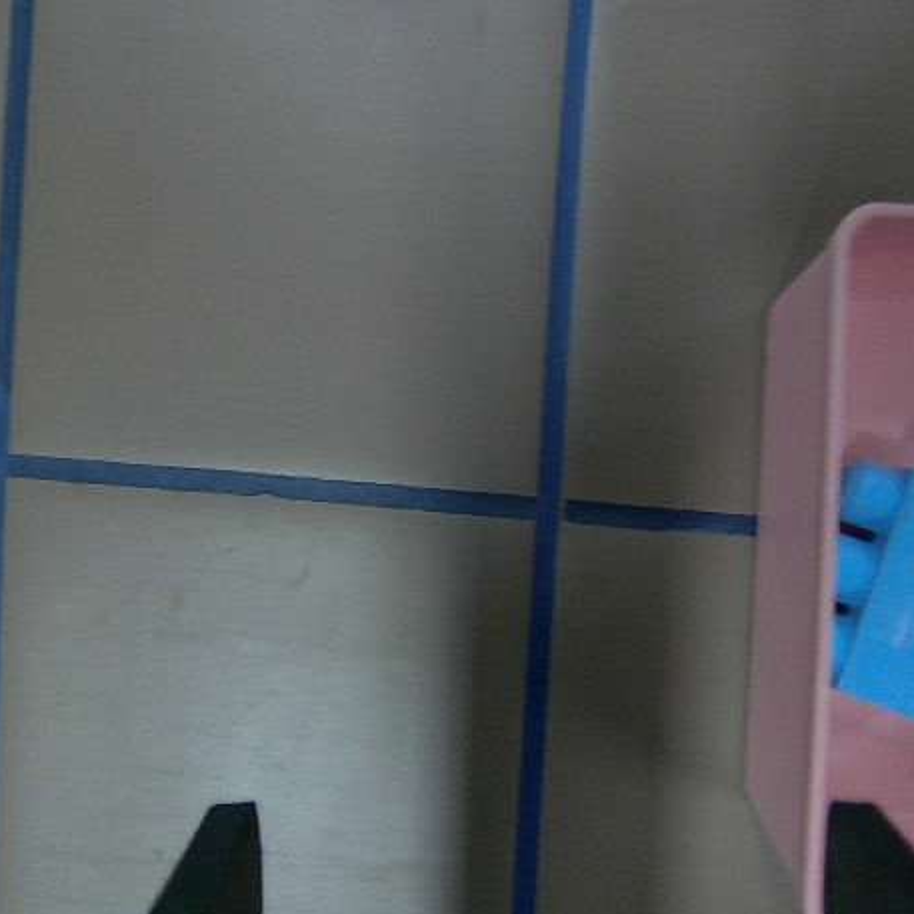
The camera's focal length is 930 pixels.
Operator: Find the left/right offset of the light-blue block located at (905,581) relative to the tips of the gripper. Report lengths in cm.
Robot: right by 15.7
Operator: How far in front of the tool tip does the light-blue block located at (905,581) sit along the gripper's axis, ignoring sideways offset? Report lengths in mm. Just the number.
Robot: 208
